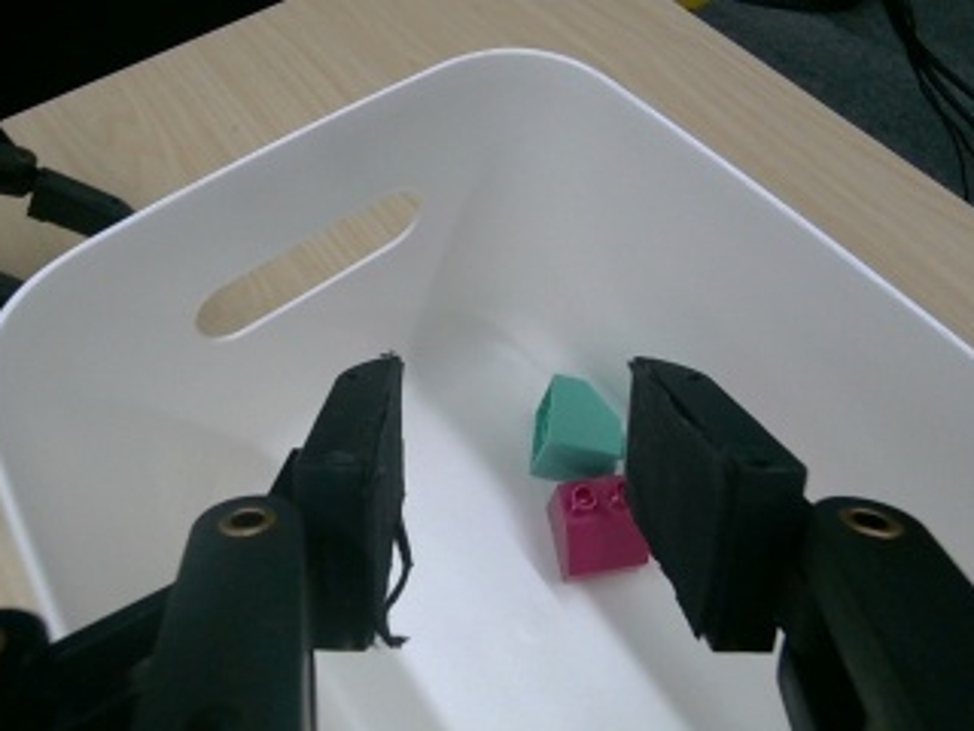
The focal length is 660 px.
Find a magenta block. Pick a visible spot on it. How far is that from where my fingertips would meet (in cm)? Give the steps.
Where the fingertips would meet: pixel (510, 403), depth: about 11.2 cm
Magenta block: pixel (601, 543), depth: about 24.3 cm
Ahead = object depth - fingertip depth = 24.3 - 11.2 = 13.1 cm
Right of the fingertips: about 4.4 cm
Down from the fingertips: about 5.9 cm
Total distance = sqrt(ahead^2 + right^2 + down^2) = sqrt(13.1^2 + 4.4^2 + 5.9^2) = 15.0 cm
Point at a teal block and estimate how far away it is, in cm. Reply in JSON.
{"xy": [579, 440], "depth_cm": 25.3}
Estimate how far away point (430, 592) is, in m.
0.259
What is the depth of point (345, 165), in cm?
19.5
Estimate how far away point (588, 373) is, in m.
0.276
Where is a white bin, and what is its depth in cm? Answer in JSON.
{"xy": [595, 251], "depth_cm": 23.0}
